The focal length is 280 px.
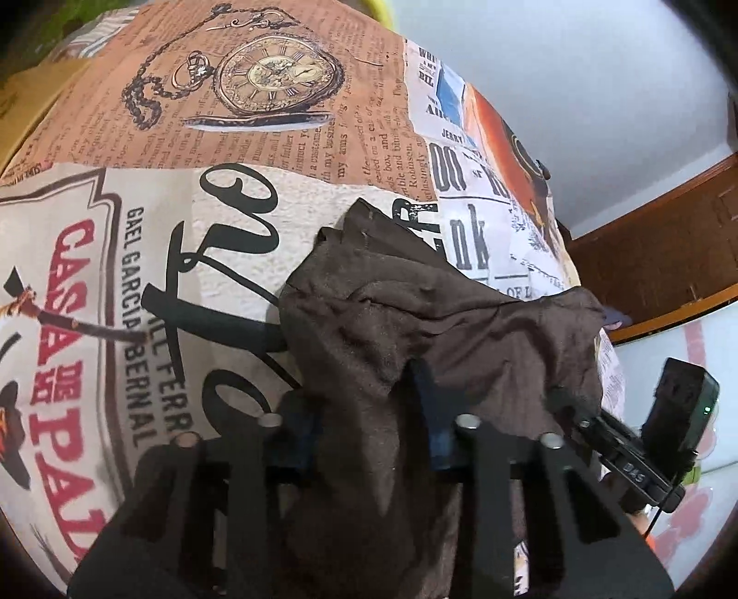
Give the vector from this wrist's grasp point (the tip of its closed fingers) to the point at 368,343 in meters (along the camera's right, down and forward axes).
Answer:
(0.000, -0.015, -0.005)

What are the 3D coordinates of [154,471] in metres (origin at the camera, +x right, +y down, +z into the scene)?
(-0.064, 0.052, 0.054)

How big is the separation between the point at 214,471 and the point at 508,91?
1.360 meters

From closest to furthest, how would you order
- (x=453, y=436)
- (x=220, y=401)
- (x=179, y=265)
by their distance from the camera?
(x=453, y=436), (x=220, y=401), (x=179, y=265)

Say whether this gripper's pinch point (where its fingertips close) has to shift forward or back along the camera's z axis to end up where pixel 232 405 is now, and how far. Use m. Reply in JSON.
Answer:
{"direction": "back", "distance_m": 0.023}

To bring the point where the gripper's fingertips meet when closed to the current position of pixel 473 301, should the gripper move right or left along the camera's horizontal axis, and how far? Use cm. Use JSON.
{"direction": "right", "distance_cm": 6.0}

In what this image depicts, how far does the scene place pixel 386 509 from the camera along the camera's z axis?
0.094 meters

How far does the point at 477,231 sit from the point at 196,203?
0.216 m

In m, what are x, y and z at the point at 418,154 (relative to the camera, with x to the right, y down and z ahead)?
(0.047, -0.137, 0.242)

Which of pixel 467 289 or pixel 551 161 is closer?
pixel 467 289

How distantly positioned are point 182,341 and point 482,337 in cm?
15.9

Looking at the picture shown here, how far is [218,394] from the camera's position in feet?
0.355

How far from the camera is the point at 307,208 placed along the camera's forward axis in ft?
0.576

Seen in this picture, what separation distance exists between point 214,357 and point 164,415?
38 mm

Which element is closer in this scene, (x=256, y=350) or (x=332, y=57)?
(x=256, y=350)

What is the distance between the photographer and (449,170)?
0.244 metres

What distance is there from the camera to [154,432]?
8.8 centimetres

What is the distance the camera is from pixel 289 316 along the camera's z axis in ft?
0.419

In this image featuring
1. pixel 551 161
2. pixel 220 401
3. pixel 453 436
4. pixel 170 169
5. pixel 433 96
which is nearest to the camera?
pixel 453 436

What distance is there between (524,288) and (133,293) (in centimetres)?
27.4

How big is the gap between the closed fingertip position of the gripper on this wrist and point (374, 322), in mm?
24

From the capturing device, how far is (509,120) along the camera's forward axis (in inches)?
39.57

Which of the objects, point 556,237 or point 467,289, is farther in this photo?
point 556,237

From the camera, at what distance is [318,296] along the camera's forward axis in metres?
0.135

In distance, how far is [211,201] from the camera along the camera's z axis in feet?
0.502

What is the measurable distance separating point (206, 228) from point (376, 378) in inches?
5.00

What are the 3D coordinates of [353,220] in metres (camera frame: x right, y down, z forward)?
(-0.010, -0.048, 0.172)
